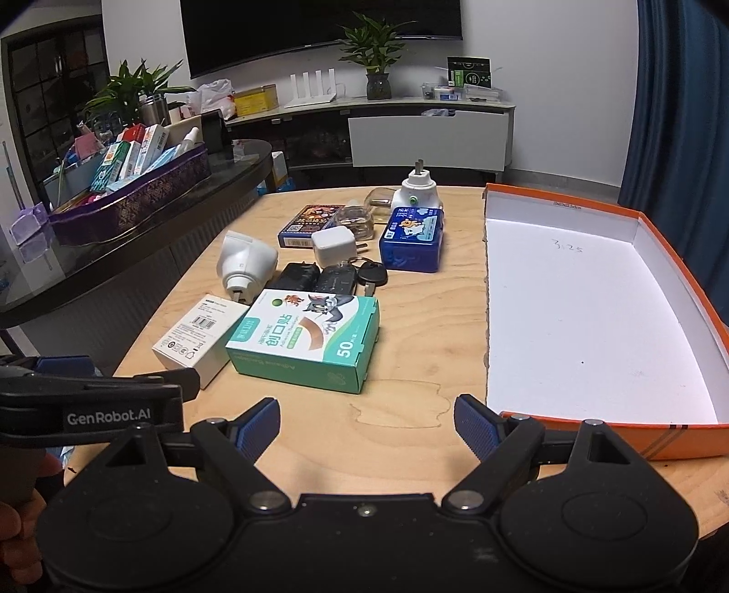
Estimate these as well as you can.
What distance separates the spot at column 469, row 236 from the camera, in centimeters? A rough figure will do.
39 centimeters or so.

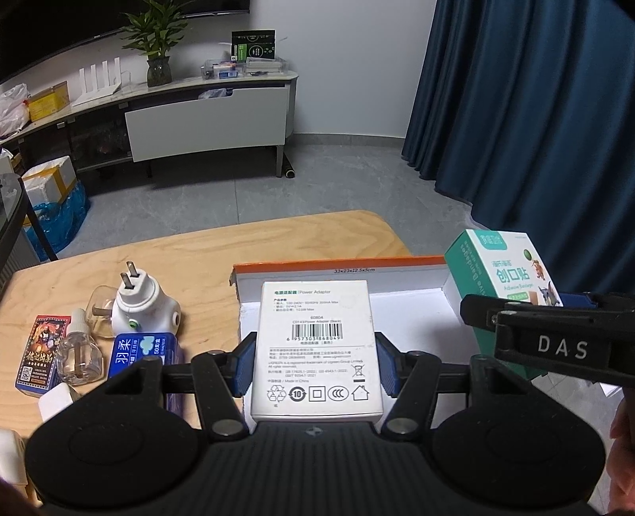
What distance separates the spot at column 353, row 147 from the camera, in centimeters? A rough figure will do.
162 centimeters or so.

